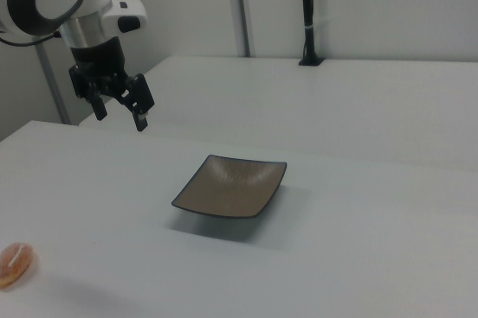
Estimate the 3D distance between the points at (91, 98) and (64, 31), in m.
0.155
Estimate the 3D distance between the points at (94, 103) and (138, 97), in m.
0.120
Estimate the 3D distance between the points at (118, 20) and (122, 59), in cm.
7.3
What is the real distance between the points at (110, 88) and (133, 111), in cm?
5.2
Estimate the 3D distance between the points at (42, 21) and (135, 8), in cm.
16.3
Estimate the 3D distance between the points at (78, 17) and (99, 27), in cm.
3.2
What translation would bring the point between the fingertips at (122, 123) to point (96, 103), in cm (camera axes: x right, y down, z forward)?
-4.4, -3.4, -0.3
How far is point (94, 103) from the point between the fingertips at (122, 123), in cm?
5.8
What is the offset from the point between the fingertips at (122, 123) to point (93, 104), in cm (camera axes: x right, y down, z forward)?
-5.0, -3.2, -0.6
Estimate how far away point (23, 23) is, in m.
0.652
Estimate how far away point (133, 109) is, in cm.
84.6
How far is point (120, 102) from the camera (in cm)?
84.4
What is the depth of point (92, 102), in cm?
89.9
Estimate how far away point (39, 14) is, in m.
0.650
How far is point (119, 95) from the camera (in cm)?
83.8
